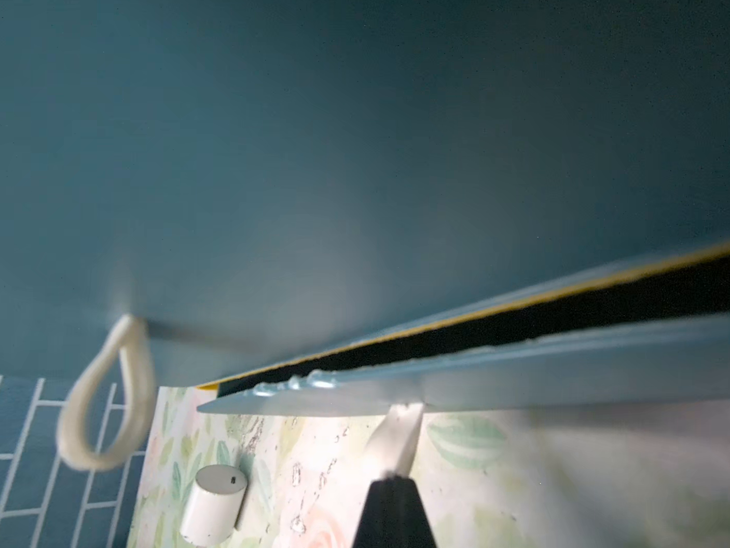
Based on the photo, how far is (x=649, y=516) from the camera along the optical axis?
0.084m

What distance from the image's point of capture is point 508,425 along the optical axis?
117mm

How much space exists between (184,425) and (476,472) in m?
0.376

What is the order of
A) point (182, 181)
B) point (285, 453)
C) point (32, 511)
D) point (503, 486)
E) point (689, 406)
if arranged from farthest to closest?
point (32, 511)
point (285, 453)
point (503, 486)
point (689, 406)
point (182, 181)

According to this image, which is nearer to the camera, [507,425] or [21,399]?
[507,425]

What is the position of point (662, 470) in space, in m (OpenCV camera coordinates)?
(0.077, 0.048, 0.084)

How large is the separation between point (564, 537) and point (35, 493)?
2.155 ft

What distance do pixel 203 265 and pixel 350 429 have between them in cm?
15.4

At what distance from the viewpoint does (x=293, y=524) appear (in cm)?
19.9

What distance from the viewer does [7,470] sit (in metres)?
0.466

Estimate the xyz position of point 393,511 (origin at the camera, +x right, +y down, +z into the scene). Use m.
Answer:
(0.007, 0.050, 0.076)

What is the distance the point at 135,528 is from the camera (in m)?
0.450

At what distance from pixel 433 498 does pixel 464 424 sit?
0.101 feet

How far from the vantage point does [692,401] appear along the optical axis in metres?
0.081

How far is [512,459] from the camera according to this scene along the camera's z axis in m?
0.114

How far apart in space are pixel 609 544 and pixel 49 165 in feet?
0.449

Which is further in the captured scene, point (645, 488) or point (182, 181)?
point (645, 488)

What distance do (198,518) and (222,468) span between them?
0.104ft

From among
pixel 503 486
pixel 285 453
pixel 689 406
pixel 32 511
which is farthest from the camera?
pixel 32 511

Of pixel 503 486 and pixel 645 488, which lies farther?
pixel 503 486

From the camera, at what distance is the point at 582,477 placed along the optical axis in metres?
0.097

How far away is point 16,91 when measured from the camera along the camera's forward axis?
3.5 centimetres

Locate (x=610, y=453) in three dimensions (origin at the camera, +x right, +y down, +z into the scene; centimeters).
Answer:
(7.0, 4.8, 9.3)
